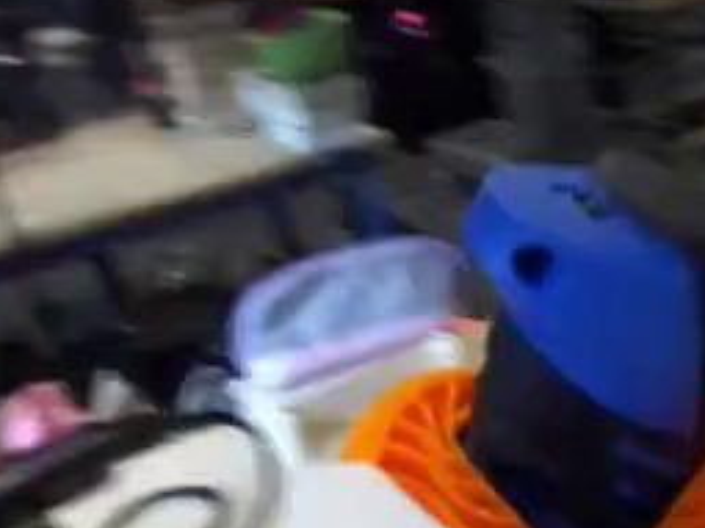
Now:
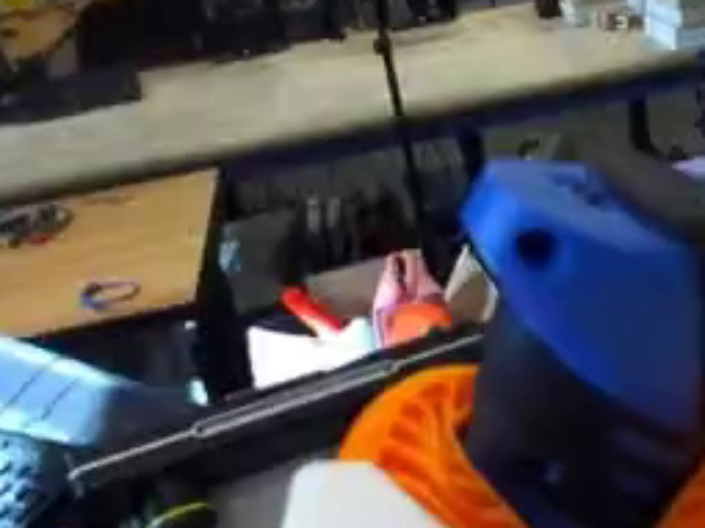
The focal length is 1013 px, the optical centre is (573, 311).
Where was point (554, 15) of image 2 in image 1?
[169, 126]
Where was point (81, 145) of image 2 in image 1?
out of view
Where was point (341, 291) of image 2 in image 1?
out of view
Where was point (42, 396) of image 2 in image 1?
out of view
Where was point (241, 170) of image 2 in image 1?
out of view
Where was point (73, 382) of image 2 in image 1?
out of view
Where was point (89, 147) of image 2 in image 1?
out of view
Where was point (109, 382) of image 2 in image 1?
out of view
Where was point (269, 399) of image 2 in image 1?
out of view
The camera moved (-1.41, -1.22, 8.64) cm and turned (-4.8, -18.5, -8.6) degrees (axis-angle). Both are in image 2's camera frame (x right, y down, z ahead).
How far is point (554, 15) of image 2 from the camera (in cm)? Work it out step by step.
Match in image 1: (169, 126)
Lens distortion: small
Corrected for the turn = (169, 126) rotated by (4.8, 18.5, 8.6) degrees = (546, 20)
Parallax in x = 546 − 554 = -8 px, too small to triangulate
Estimated depth ≈ 278.5 cm
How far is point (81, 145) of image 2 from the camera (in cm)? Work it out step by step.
Match in image 1: out of view, so can't triangulate
Estimated depth ≈ 212.2 cm
